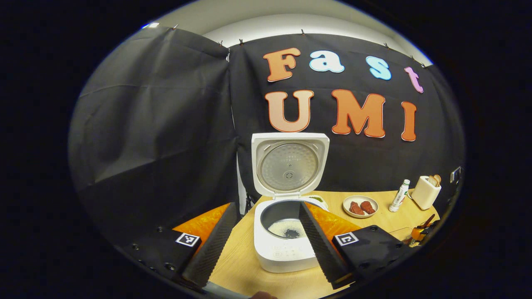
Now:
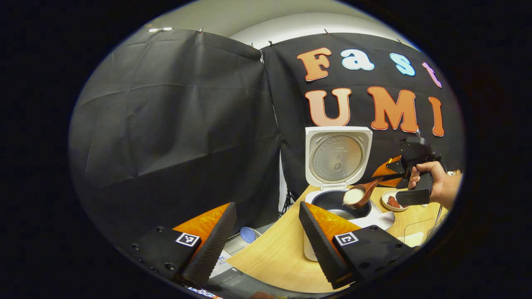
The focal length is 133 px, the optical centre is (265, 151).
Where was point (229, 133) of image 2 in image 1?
[180, 136]
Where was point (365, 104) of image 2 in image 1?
[327, 107]
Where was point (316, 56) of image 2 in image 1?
[283, 56]
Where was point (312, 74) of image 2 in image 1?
[275, 75]
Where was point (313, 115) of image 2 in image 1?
[271, 118]
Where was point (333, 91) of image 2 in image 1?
[294, 93]
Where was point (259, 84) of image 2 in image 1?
[218, 83]
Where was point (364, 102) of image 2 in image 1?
[326, 106]
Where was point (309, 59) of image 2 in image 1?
[276, 59]
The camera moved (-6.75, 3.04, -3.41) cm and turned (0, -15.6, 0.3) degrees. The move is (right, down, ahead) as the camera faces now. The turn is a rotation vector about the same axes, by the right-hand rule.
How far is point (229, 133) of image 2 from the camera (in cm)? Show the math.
Same point in image 1: (180, 136)
Lens distortion: too large to triangulate
Depth by eye ≈ 71.3 cm
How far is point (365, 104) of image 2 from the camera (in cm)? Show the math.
Same point in image 1: (327, 107)
Lens distortion: too large to triangulate
Depth by eye ≈ 59.9 cm
